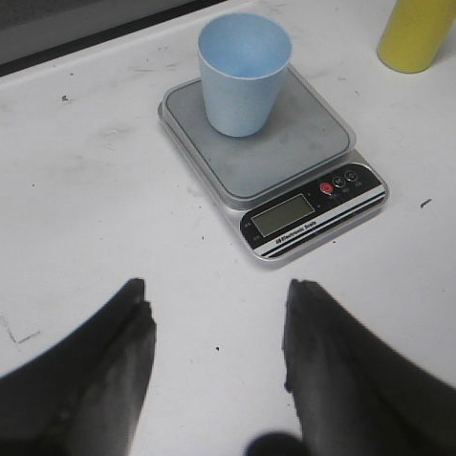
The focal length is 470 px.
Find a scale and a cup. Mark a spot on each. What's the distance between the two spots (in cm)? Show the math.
Scale: pixel (292, 185), depth ≈ 41.6 cm
Cup: pixel (245, 49), depth ≈ 40.7 cm
Difference in the image plane ≈ 12.5 cm
Depth difference = 41.6 − 40.7 = 0.9 cm
Straight-line distance = √(difference in the image plane² + depth difference²) = √(12.5² + 0.9²) = 12.5 cm
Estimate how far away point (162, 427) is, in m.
0.332
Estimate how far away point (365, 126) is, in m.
0.492
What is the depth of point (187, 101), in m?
0.444
